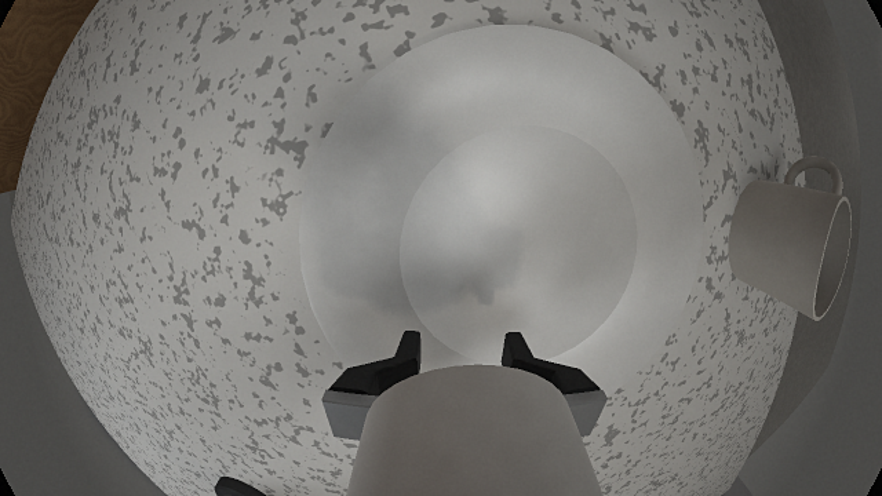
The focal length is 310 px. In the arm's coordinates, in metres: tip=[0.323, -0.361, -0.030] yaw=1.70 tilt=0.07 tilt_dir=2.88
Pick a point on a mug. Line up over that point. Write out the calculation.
Mug: pixel (769, 239)
Going straight down, the gripper lands at: (457, 315)
Gap right in the picture ≈ 0.216 m
Gap up in the picture ≈ 0.061 m
Picture right, in the arm's axes = (cos(yaw), sin(yaw)) = (cos(1.70), sin(1.70)) = (-0.129, 0.992)
Picture up, in the arm's axes = (-sin(yaw), cos(yaw)) = (-0.992, -0.129)
Move = gap right * picture right + gap up * picture up = 0.216 * (-0.129, 0.992) + 0.061 * (-0.992, -0.129) = (-0.088, 0.206) m
New position = tip + move = (0.323, -0.361) + (-0.088, 0.206) = (0.235, -0.155) m
Length of the move = sqrt((-0.088)^2 + 0.206^2) = 0.224 m
Lined up before moving (within 0.02 m)? 0.224 >= 0.02, so no
